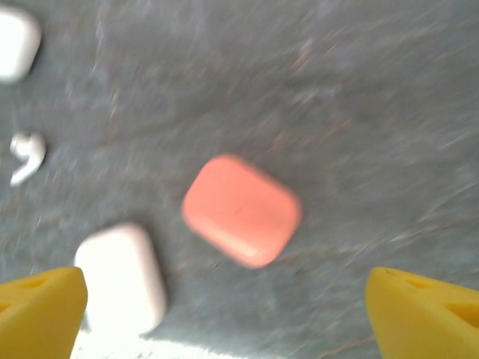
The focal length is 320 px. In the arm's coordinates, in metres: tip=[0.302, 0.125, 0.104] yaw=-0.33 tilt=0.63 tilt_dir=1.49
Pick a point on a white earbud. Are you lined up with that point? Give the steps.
White earbud: pixel (28, 145)
Where the gripper would land if lowered straight down: (248, 252)
Offset right in the picture ≈ -0.137 m
Offset up in the picture ≈ 0.060 m
Picture right, in the arm's axes = (cos(yaw), sin(yaw)) = (cos(-0.33), sin(-0.33)) = (0.946, -0.324)
Picture up, in the arm's axes = (-sin(yaw), cos(yaw)) = (0.324, 0.946)
Move = offset right · picture right + offset up · picture up = -0.137 · (0.946, -0.324) + 0.060 · (0.324, 0.946) = (-0.110, 0.101) m
Target = tip + move = (0.302, 0.125) + (-0.110, 0.101) = (0.192, 0.226) m
Distance to move = √((-0.110)² + 0.101²) = 0.149 m
Lined up (within 0.02 m)? 0.149 ≥ 0.02, so no
